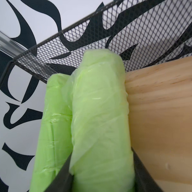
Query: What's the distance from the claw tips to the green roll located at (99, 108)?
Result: 4.3 cm
